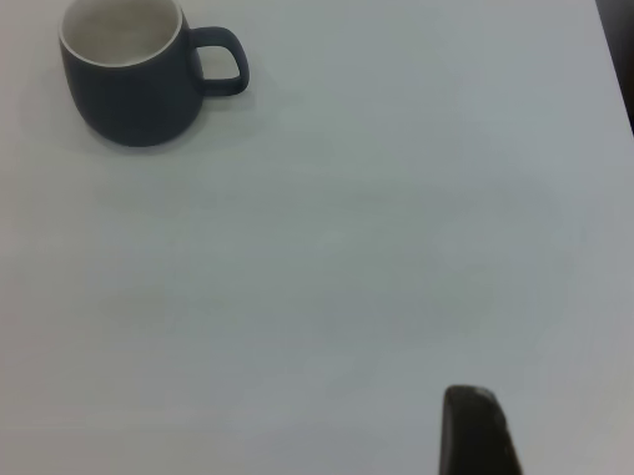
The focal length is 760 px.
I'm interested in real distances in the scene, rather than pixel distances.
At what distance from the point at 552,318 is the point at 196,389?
234 mm

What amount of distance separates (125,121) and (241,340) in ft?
0.585

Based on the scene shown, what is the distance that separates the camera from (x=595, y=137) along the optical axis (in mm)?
575

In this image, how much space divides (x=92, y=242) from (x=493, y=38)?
0.356 m

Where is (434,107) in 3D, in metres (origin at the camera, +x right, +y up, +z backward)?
(0.091, 0.101, -0.587)

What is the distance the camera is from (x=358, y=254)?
0.522 meters

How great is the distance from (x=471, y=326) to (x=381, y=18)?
28.2 centimetres

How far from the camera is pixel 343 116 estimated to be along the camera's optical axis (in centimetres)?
58.2

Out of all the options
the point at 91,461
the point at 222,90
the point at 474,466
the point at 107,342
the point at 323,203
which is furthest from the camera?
the point at 222,90

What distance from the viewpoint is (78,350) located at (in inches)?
19.14

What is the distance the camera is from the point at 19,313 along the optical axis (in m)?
0.498

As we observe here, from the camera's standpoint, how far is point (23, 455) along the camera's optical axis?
454 millimetres

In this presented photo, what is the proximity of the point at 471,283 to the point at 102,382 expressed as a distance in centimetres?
24.7

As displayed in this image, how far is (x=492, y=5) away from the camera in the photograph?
25.30 inches

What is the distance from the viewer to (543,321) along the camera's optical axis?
500 millimetres

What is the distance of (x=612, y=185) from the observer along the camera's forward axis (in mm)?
553

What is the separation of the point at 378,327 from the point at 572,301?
13.1 centimetres

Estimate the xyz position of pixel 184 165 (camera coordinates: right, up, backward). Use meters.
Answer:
(-0.098, 0.053, -0.558)

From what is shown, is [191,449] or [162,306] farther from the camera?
[162,306]

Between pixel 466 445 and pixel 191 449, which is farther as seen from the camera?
pixel 191 449

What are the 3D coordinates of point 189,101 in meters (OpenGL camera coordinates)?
(-0.093, 0.099, -0.553)

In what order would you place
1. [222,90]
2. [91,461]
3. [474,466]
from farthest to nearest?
[222,90] → [91,461] → [474,466]

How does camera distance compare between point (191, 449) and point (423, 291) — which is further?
point (423, 291)
